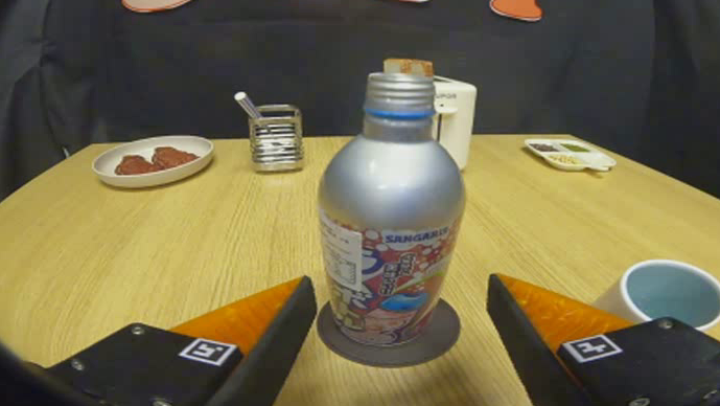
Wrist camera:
Operator: camera-to-metal utensil holder located at <276, 138> minus camera-to-dark round coaster located at <389, 344>? Reply in plain English.
Robot: The gap is 30.8 cm.
Operator: Is the separation between the white appliance located at <455, 117> and the camera under 93 cm?
Robot: yep
Operator: Depth to the point at <296, 66>, please. Reply in plain English.
Robot: Approximately 77.5 cm.
Operator: please estimate depth for the silver bottle located at <391, 219>
Reply in plain English.
Robot: Maybe 15.3 cm.
